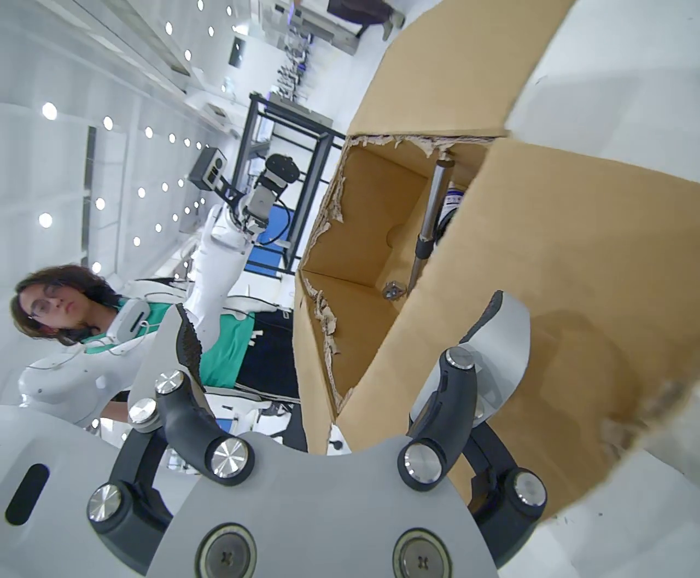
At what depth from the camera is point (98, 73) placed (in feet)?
10.94

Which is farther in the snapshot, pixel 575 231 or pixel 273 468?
pixel 575 231

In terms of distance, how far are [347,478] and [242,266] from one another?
62.9cm

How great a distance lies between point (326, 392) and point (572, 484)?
18.5 centimetres

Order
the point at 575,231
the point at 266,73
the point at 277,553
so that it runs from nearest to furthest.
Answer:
1. the point at 277,553
2. the point at 575,231
3. the point at 266,73

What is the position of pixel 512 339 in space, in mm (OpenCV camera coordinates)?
(53, 18, 77)

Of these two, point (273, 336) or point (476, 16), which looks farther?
point (273, 336)

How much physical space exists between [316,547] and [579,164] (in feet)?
0.49

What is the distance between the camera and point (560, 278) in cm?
10.1

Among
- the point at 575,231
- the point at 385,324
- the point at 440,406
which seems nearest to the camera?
the point at 440,406

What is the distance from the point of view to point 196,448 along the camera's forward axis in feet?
0.20

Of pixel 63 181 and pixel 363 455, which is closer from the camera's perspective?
pixel 363 455

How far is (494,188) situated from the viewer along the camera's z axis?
0.12 metres

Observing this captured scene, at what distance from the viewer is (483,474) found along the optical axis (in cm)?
7.5

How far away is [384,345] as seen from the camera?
183 millimetres

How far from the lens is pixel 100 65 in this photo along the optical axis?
330.9cm

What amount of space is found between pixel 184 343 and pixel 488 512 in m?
0.11

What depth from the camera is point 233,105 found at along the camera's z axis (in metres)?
5.04

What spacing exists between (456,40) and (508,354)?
0.20 m

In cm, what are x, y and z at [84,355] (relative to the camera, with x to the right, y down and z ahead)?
(-48.3, 14.3, 47.5)

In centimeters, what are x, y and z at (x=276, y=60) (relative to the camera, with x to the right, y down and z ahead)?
(-116.8, -413.1, 473.0)

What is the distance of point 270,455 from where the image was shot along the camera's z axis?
0.198 ft

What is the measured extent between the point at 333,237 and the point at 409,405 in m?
0.34
